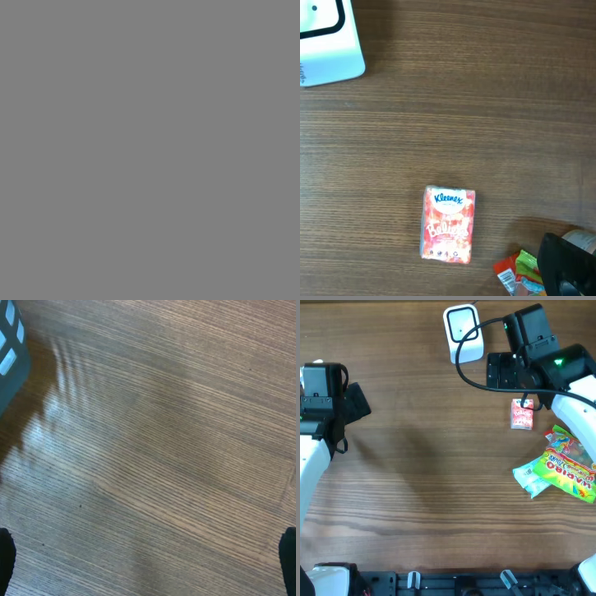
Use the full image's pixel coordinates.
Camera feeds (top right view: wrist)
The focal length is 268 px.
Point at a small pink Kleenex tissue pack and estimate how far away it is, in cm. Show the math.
Location: (449, 223)
Edge pixels: (444, 261), (450, 188)
Apparent size = sqrt((450 - 444)**2 + (261 - 188)**2) = 73 px
Real size ~ 7.3 cm
Depth = focal length * real size / apparent size = 268 * 7.3 / 73 = 26.8 cm
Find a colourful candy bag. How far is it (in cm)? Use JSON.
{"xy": [520, 271], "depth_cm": 28.3}
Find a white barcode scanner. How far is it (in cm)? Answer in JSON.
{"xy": [311, 37], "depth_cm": 26.2}
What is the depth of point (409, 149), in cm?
31.2
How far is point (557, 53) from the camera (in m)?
0.331
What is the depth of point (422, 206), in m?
0.302
